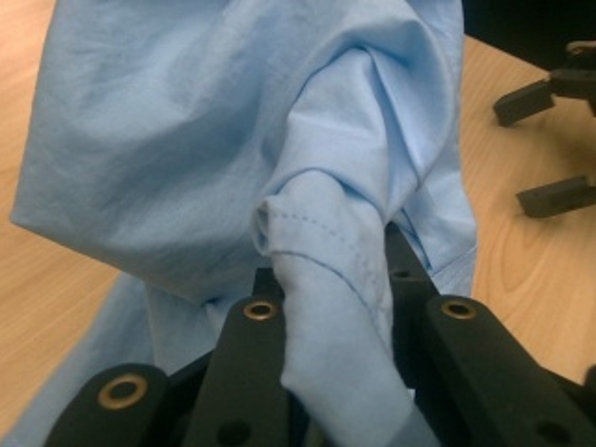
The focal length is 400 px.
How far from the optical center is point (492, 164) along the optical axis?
0.302 metres

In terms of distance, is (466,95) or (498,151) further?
(466,95)

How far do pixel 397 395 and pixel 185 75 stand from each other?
92mm

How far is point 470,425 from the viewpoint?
54 millimetres

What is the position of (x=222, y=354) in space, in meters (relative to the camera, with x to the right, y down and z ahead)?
(-0.012, 0.021, 0.064)

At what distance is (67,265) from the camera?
0.683ft

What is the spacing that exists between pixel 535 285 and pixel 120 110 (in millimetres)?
244

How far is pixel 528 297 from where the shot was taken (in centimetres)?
23.7

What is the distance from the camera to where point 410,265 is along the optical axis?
3.55 inches

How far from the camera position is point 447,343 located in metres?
0.065

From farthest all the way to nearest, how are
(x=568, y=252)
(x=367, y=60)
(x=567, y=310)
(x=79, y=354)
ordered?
(x=568, y=252)
(x=567, y=310)
(x=79, y=354)
(x=367, y=60)

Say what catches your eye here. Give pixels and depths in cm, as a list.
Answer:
- cloth (332, 270): 7.3 cm

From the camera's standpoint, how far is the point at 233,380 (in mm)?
59

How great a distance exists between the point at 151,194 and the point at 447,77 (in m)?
0.084

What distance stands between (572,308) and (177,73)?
0.250m

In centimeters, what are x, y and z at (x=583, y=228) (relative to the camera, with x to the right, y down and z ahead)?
(19.6, 0.3, 27.6)

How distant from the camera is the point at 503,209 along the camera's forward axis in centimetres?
27.7

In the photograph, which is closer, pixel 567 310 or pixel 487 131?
pixel 567 310
